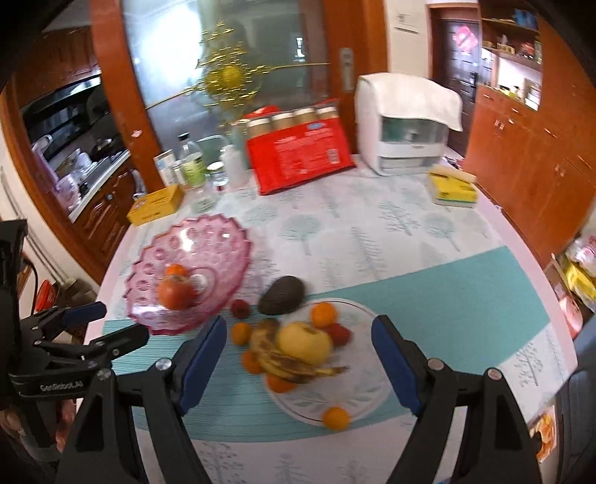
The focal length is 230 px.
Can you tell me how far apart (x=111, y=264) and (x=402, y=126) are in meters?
0.911

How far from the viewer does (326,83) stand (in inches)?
22.23

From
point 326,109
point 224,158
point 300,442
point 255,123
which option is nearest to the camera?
point 300,442

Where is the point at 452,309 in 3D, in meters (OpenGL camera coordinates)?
(0.269, -0.094, -0.328)

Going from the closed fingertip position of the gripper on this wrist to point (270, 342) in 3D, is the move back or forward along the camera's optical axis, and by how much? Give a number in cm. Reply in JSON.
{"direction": "forward", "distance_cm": 15.0}

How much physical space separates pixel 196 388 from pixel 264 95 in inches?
29.39

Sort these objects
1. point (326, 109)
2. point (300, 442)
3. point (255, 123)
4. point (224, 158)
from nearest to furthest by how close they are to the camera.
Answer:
point (300, 442)
point (255, 123)
point (326, 109)
point (224, 158)

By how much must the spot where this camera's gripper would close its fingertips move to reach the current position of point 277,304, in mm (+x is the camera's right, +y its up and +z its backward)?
(-34, -36, -211)

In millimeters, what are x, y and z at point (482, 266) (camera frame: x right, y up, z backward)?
(392, -22, -372)

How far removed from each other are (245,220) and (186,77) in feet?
1.719

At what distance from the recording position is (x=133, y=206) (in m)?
0.604

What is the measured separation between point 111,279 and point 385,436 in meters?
0.700

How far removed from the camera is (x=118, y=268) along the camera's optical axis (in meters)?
0.491

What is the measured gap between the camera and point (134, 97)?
17.53 inches

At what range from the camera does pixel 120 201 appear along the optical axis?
1.309m

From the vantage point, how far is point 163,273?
429 millimetres

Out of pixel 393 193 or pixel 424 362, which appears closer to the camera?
pixel 424 362

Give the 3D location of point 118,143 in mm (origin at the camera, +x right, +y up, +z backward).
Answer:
(-1601, 999, -1357)

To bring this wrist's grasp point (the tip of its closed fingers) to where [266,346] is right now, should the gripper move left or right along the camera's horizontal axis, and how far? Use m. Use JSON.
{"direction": "left", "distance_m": 0.042}

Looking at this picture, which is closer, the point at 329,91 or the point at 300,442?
the point at 300,442

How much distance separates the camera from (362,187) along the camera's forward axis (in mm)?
581

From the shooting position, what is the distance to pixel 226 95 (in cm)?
54.9

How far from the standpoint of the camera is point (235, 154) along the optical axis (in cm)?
58.9

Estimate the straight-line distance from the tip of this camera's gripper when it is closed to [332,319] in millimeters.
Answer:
209

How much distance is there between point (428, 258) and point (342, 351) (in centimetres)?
25.5

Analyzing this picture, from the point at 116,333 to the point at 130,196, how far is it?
6.179 feet
